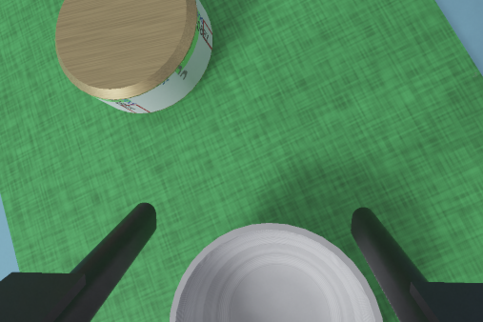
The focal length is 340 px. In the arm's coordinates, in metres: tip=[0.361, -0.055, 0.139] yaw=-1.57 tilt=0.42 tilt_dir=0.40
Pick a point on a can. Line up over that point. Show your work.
Can: at (133, 34)
Where the gripper would land: (268, 218)
Offset right in the picture ≈ -0.068 m
Offset up in the picture ≈ 0.094 m
Picture right, in the arm's axes = (cos(yaw), sin(yaw)) = (cos(-1.57), sin(-1.57)) = (0.001, -1.000)
Picture up, in the arm's axes = (-sin(yaw), cos(yaw)) = (1.000, 0.001)
Move = offset right * picture right + offset up * picture up = -0.068 * (0.001, -1.000) + 0.094 * (1.000, 0.001) = (0.094, 0.068) m
Target = tip + move = (0.361, -0.055) + (0.094, 0.068) = (0.455, 0.013) m
Distance to move = sqrt(0.094^2 + 0.068^2) = 0.116 m
Lined up already (within 0.02 m)? 0.116 >= 0.02, so no
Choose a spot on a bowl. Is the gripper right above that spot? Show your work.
Bowl: at (275, 293)
Where the gripper would land: (268, 218)
Offset right in the picture ≈ 0.006 m
Offset up in the picture ≈ -0.038 m
Picture right, in the arm's axes = (cos(yaw), sin(yaw)) = (cos(-1.57), sin(-1.57)) = (0.001, -1.000)
Picture up, in the arm's axes = (-sin(yaw), cos(yaw)) = (1.000, 0.001)
Move = offset right * picture right + offset up * picture up = 0.006 * (0.001, -1.000) + (-0.038) * (1.000, 0.001) = (-0.038, -0.006) m
Target = tip + move = (0.361, -0.055) + (-0.038, -0.006) = (0.323, -0.061) m
Distance to move = sqrt((-0.038)^2 + (-0.006)^2) = 0.038 m
Lined up (within 0.02 m)? 0.038 >= 0.02, so no
